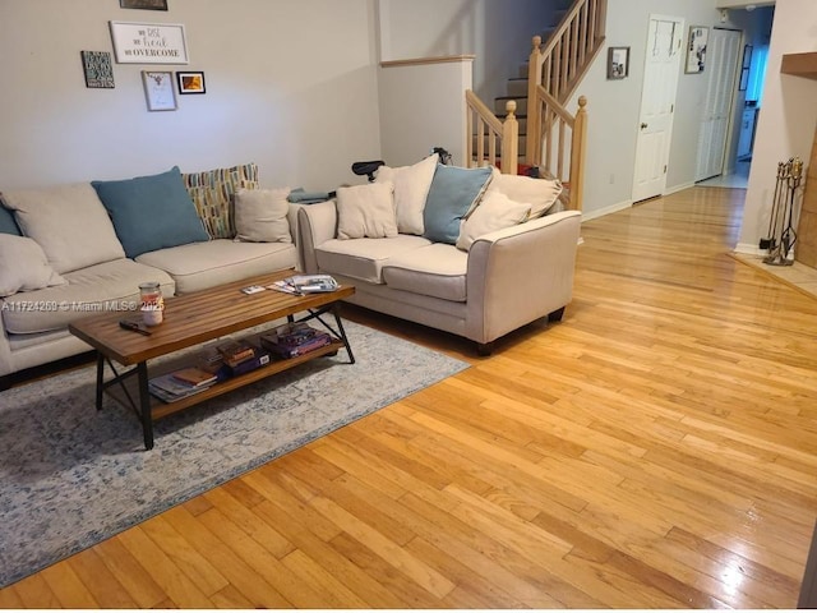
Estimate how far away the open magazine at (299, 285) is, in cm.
295.5
